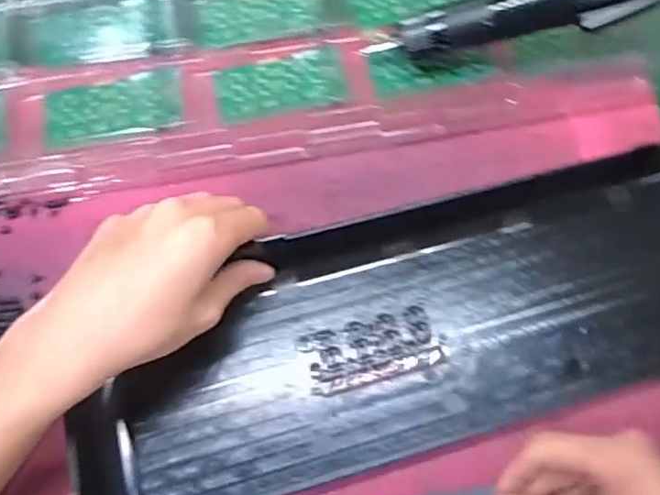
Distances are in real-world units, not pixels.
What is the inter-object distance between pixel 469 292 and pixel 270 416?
146mm

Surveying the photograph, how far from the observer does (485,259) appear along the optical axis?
0.405 m

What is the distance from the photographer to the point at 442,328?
15.10 inches

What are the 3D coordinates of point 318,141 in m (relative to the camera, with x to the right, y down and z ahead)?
(-0.005, -0.073, 0.429)

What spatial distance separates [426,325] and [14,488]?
25.5cm

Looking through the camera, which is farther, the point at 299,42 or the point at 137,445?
the point at 299,42

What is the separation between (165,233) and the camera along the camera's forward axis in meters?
0.323

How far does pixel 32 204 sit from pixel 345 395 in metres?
0.243

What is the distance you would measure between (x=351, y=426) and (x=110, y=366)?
0.139 metres

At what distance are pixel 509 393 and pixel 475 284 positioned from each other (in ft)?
0.240

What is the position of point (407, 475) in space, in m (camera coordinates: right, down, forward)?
(0.048, 0.134, 0.361)

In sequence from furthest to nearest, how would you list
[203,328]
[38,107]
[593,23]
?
[38,107], [593,23], [203,328]

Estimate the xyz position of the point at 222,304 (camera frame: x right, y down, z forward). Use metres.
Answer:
(-0.058, 0.032, 0.356)

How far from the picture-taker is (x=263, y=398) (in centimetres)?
37.3

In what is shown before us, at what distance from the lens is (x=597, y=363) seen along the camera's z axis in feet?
1.225

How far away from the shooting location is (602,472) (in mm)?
281

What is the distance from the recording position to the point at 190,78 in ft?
1.502

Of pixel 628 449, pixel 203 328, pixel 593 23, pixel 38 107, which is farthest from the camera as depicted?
pixel 38 107

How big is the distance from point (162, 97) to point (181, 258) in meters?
0.179

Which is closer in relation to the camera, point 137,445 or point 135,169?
point 137,445

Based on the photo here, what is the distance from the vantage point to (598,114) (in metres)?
0.440

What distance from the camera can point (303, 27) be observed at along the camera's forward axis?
0.469 metres

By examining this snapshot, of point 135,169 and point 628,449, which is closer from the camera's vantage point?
point 628,449
